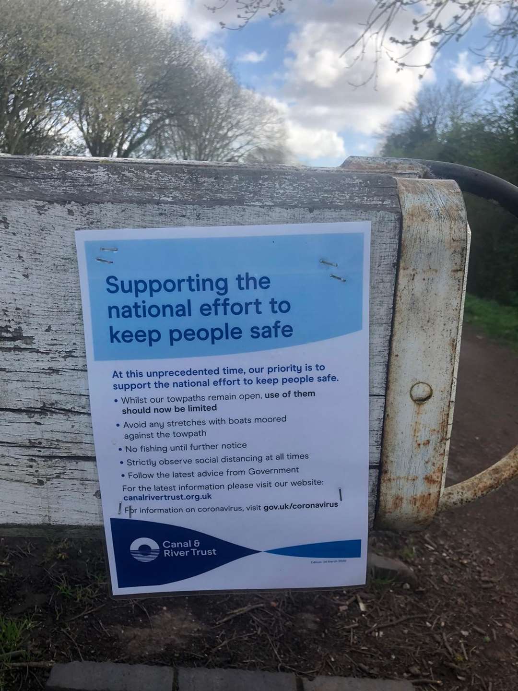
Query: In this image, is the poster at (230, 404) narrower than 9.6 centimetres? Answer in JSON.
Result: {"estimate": false}
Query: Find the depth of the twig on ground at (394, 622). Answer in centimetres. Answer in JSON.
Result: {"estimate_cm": 103.8}
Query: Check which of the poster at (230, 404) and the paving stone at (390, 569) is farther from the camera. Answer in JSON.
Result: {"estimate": "paving stone"}
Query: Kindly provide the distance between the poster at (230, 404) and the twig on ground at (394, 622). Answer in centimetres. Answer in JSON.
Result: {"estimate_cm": 63.8}
